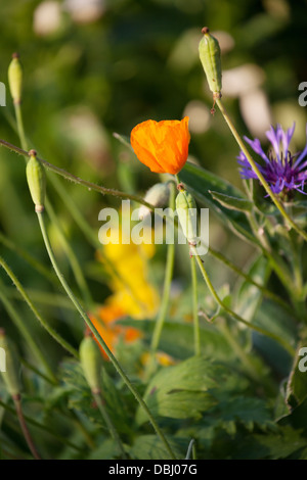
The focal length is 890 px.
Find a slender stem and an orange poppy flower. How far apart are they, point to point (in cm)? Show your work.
Slender stem: at (100, 338), depth ≈ 27.8 cm
Orange poppy flower: at (162, 144), depth ≈ 28.4 cm
Gap in the image plane ≈ 6.4 cm
Depth gap = 28.4 − 27.8 = 0.6 cm
Distance = √(gap in the image plane² + depth gap²) = √(6.4² + 0.6²) = 6.4 cm
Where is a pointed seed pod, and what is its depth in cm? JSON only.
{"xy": [211, 61], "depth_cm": 28.2}
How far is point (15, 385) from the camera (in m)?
0.298
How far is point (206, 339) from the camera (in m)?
0.372
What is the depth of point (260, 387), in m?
0.363
